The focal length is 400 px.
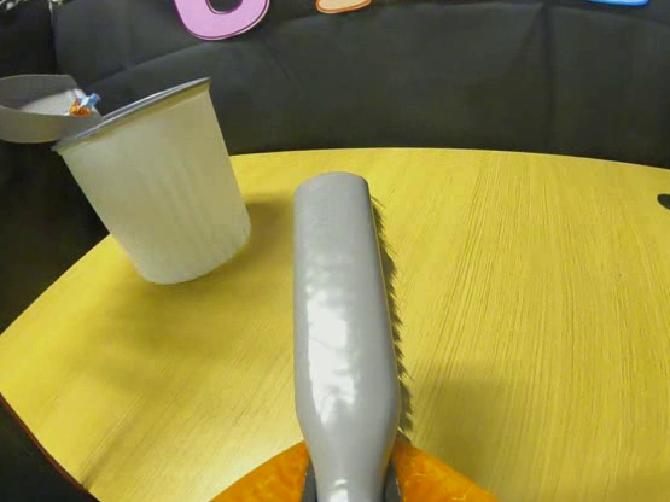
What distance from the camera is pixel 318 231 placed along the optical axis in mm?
155

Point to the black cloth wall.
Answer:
[419, 79]

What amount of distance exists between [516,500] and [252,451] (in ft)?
0.552

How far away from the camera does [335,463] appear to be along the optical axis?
97 mm

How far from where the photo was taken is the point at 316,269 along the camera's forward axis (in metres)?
0.143

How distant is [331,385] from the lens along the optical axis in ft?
0.371

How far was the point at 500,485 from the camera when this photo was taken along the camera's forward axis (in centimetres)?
17.2

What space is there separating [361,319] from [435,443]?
0.140 meters

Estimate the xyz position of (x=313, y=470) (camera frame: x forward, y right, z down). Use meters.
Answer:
(0.103, -0.007, 0.074)

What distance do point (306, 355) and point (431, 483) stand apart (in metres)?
0.061

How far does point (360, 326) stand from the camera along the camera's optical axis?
126 millimetres

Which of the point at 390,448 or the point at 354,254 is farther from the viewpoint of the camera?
the point at 354,254

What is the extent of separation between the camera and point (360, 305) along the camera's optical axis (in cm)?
13.1

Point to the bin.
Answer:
(162, 177)

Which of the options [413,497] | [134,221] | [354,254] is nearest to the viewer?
[413,497]

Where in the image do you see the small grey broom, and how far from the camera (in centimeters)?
(338,321), 12.7 centimeters

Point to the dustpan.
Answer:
(24, 106)

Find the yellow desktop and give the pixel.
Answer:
(566, 344)

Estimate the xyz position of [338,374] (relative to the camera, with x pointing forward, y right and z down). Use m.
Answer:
(0.115, 0.001, 0.042)

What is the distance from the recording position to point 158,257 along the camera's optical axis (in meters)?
0.389

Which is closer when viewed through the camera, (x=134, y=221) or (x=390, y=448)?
(x=390, y=448)

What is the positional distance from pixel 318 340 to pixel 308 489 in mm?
53
